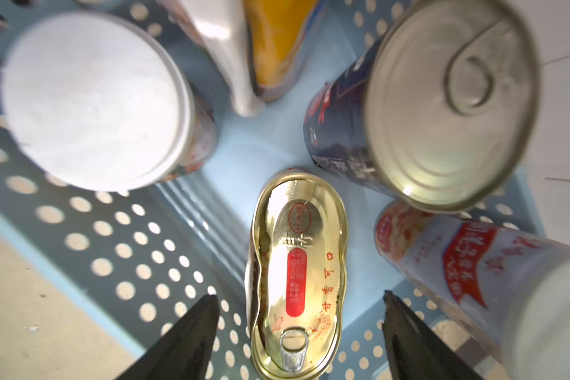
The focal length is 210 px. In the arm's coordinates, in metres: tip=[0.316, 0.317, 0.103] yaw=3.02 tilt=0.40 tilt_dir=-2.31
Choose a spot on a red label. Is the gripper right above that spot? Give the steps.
Red label: pixel (296, 257)
Spot straight below the gripper: (283, 257)
Gap right in the image ≈ 0.008 m
Gap up in the image ≈ -0.001 m
Image right, in the arm's axes = (cos(yaw), sin(yaw)) = (cos(3.02), sin(3.02)) = (-0.993, 0.121)
Image up, in the arm's axes = (-sin(yaw), cos(yaw)) = (-0.121, -0.993)
Move = gap right × image right + gap up × image up = 0.008 × (-0.993, 0.121) + (-0.001) × (-0.121, -0.993) = (-0.008, 0.002) m
New position = tip + move = (0.316, 0.317) + (-0.008, 0.002) = (0.308, 0.319) m
Distance to move = √((-0.008)² + 0.002²) = 0.008 m
Lined up (within 0.02 m)? 0.008 < 0.02, so yes
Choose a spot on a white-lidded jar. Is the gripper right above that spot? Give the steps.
White-lidded jar: pixel (108, 123)
Spot straight below the gripper: (283, 257)
Gap right in the image ≈ -0.079 m
Gap up in the image ≈ 0.075 m
Image right, in the arm's axes = (cos(yaw), sin(yaw)) = (cos(3.02), sin(3.02)) = (-0.993, 0.121)
Image up, in the arm's axes = (-sin(yaw), cos(yaw)) = (-0.121, -0.993)
Move = gap right × image right + gap up × image up = -0.079 × (-0.993, 0.121) + 0.075 × (-0.121, -0.993) = (0.069, -0.084) m
New position = tip + move = (0.316, 0.317) + (0.069, -0.084) = (0.385, 0.233) m
Distance to move = √(0.069² + (-0.084)²) = 0.109 m
Lined up (within 0.02 m)? 0.109 ≥ 0.02, so no
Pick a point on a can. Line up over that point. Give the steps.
Can: pixel (419, 124)
Spot straight below the gripper: (283, 257)
Gap right in the image ≈ 0.039 m
Gap up in the image ≈ 0.074 m
Image right, in the arm's axes = (cos(yaw), sin(yaw)) = (cos(3.02), sin(3.02)) = (-0.993, 0.121)
Image up, in the arm's axes = (-sin(yaw), cos(yaw)) = (-0.121, -0.993)
Move = gap right × image right + gap up × image up = 0.039 × (-0.993, 0.121) + 0.074 × (-0.121, -0.993) = (-0.048, -0.069) m
New position = tip + move = (0.316, 0.317) + (-0.048, -0.069) = (0.268, 0.248) m
Distance to move = √((-0.048)² + (-0.069)²) = 0.084 m
Lined up to begin with (within 0.02 m)? 0.084 ≥ 0.02, so no
